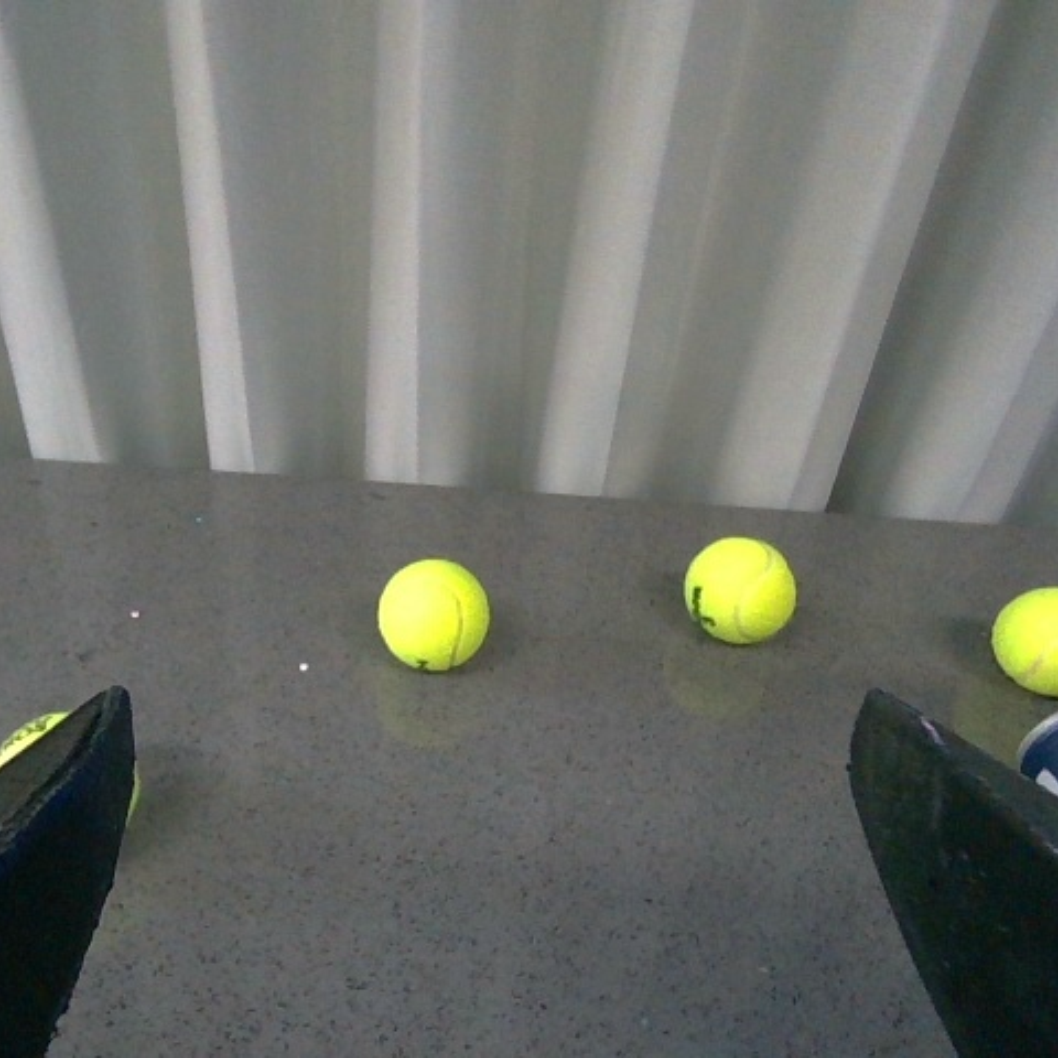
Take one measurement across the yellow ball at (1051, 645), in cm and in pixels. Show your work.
Actual size ~ 6.7 cm
Edges: (1051, 587), (1051, 695)
Size in pixels = 695 - 587 = 108 px
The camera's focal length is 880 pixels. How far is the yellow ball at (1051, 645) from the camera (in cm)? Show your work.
Distance = focal length * actual size / size in pixels = 880 * 6.7 / 108 = 54.6 cm
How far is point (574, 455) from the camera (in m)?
0.73
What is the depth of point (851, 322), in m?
0.65
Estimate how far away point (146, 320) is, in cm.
71.8
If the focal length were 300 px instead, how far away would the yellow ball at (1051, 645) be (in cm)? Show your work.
Distance = focal length * actual size / size in pixels = 300 * 6.7 / 108 = 18.6 cm
